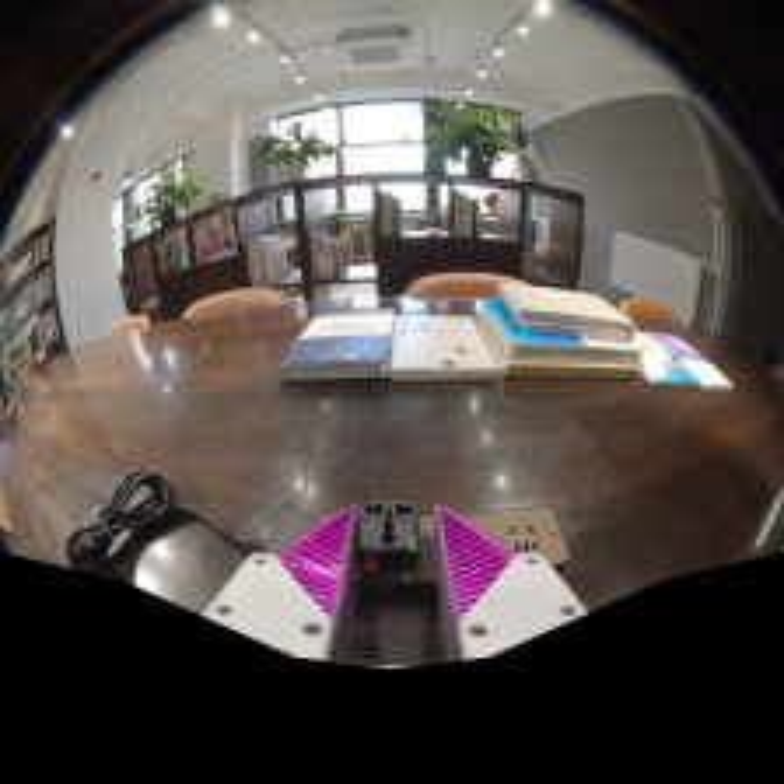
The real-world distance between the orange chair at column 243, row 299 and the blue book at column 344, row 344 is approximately 60.2 cm.
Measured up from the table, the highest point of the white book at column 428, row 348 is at 2.0 cm.
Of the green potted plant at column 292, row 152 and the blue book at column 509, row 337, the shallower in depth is the blue book.
